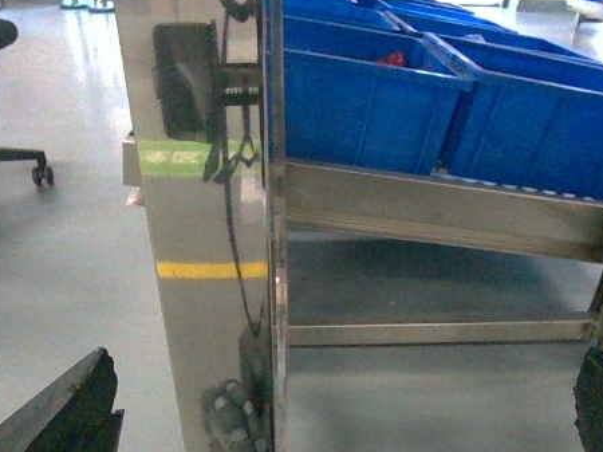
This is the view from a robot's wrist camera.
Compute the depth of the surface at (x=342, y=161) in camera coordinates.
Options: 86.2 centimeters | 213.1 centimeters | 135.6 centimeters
86.2 centimeters
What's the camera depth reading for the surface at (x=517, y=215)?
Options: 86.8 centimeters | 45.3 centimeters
86.8 centimeters
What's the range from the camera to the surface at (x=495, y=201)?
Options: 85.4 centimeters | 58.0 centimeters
85.4 centimeters
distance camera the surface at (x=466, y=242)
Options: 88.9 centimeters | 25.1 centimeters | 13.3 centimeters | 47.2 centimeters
88.9 centimeters
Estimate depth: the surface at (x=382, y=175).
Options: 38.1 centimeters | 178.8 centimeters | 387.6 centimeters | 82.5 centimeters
82.5 centimeters
